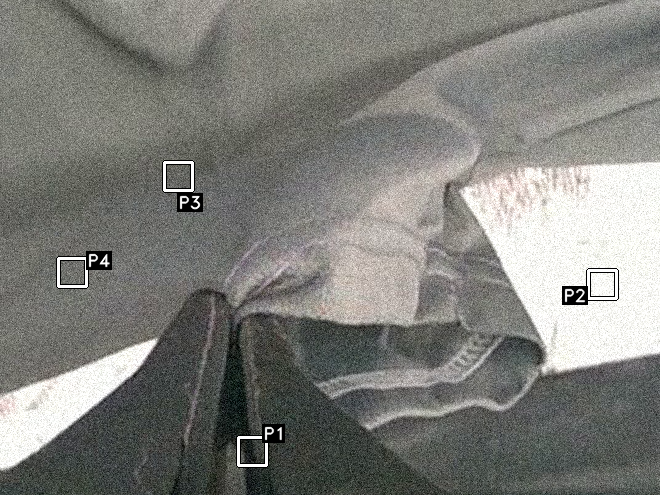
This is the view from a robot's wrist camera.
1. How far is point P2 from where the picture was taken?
approximately 36.5 cm
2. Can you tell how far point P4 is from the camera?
approximately 25.0 cm
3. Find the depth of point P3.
approximately 29.4 cm
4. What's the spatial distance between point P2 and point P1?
approximately 29.7 cm
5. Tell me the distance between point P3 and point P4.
approximately 5.7 cm
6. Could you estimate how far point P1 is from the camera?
approximately 8.7 cm
